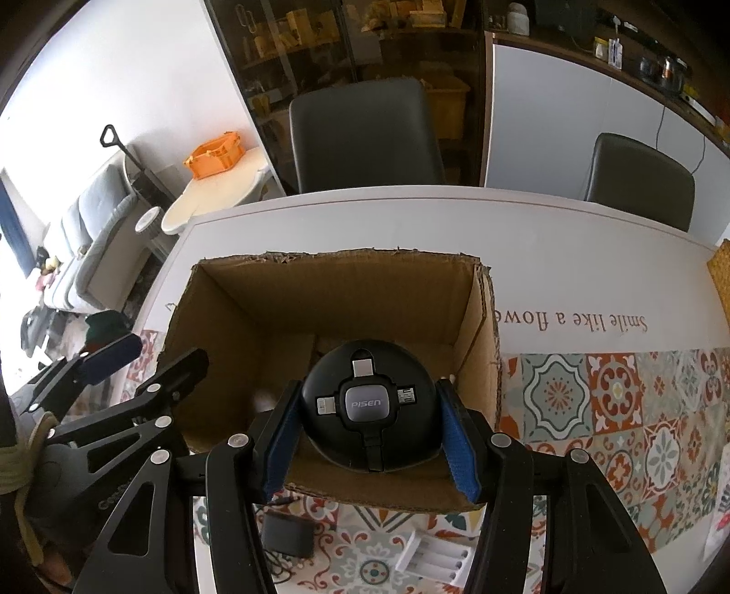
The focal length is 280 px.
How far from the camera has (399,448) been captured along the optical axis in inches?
3.77

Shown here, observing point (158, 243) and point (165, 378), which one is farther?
point (158, 243)

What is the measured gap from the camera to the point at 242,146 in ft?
4.033

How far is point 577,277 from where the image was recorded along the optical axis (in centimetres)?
31.3

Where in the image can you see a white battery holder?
[434, 555]

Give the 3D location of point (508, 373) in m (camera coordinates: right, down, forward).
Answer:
(0.150, 0.064, 0.275)

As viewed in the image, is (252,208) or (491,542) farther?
(252,208)

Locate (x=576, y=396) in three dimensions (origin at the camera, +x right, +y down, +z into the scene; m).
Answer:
(0.233, 0.092, 0.243)

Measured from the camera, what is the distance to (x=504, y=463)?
0.209ft

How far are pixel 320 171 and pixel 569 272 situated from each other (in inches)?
26.18

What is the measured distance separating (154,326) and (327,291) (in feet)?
1.293

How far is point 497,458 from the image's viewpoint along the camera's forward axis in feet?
0.221

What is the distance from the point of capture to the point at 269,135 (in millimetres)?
913

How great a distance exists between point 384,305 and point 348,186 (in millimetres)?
613

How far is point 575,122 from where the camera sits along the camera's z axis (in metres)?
0.533

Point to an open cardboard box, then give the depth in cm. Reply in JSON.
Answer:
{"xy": [479, 320], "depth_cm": 17.0}

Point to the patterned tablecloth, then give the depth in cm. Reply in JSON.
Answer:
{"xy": [593, 411], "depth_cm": 22.9}

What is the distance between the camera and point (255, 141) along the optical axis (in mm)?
1212

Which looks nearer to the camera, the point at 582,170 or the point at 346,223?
the point at 346,223

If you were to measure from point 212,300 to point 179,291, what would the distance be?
282 millimetres

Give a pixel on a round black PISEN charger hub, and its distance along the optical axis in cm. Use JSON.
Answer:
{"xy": [370, 407], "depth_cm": 9.6}
